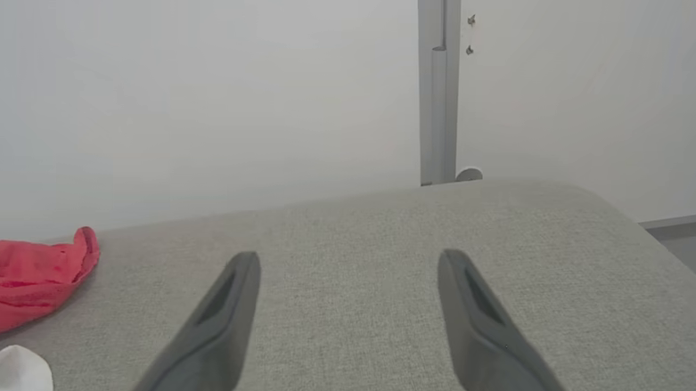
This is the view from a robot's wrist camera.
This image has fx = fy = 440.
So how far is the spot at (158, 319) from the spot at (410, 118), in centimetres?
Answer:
About 41.7 cm apart.
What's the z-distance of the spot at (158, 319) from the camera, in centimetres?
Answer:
Roughly 31.3 cm.
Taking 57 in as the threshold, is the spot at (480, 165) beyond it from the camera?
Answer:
nope
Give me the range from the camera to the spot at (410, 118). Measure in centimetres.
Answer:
Maybe 60.9 cm.
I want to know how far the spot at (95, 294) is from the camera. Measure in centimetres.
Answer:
34.4 cm, roughly.
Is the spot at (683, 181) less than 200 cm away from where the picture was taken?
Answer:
yep
